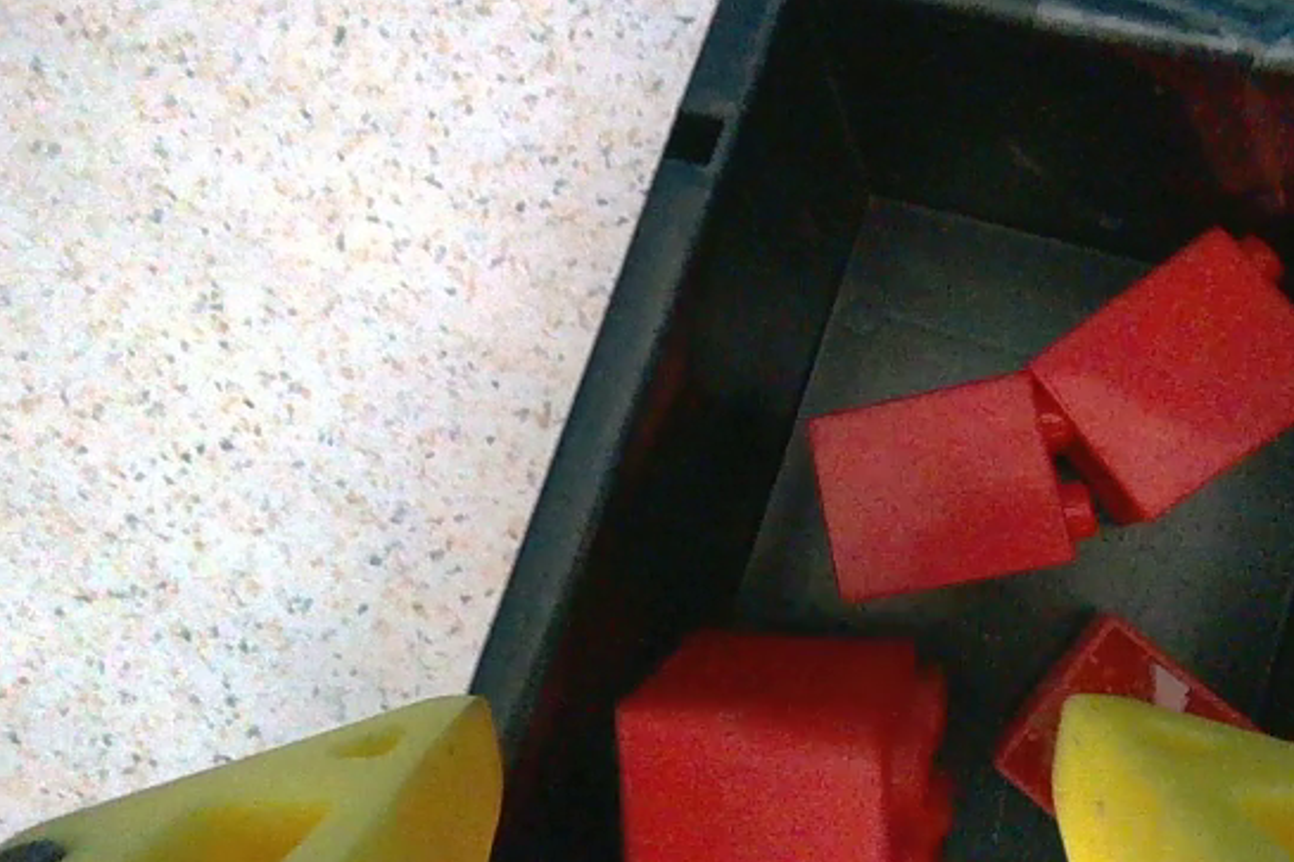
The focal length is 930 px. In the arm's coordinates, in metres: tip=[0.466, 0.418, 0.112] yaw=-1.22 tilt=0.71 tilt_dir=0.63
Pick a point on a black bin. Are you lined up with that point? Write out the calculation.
Black bin: pixel (939, 146)
Going straight down, the gripper lands at: (833, 706)
Gap right in the picture: about 0.017 m
Gap up in the picture: about 0.091 m
Picture right, in the arm's axes = (cos(yaw), sin(yaw)) = (cos(-1.22), sin(-1.22)) = (0.344, -0.939)
Picture up, in the arm's axes = (-sin(yaw), cos(yaw)) = (0.939, 0.344)
Move = gap right * picture right + gap up * picture up = 0.017 * (0.344, -0.939) + 0.091 * (0.939, 0.344) = (0.091, 0.015) m
Target = tip + move = (0.466, 0.418) + (0.091, 0.015) = (0.557, 0.433) m
Distance to move = sqrt(0.091^2 + 0.015^2) = 0.092 m
Lined up (within 0.02 m)? 0.092 >= 0.02, so no
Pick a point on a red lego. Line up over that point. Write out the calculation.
Red lego: pixel (787, 806)
Going straight down, the gripper lands at: (833, 706)
Gap right in the picture: about -0.007 m
Gap up in the picture: about -0.013 m
Picture right, in the arm's axes = (cos(yaw), sin(yaw)) = (cos(-1.22), sin(-1.22)) = (0.344, -0.939)
Picture up, in the arm's axes = (-sin(yaw), cos(yaw)) = (0.939, 0.344)
Move = gap right * picture right + gap up * picture up = -0.007 * (0.344, -0.939) + (-0.013) * (0.939, 0.344) = (-0.015, 0.002) m
Target = tip + move = (0.466, 0.418) + (-0.015, 0.002) = (0.451, 0.420) m
Distance to move = sqrt((-0.015)^2 + 0.002^2) = 0.015 m
Lined up to begin with (within 0.02 m)? 0.015 < 0.02, so yes
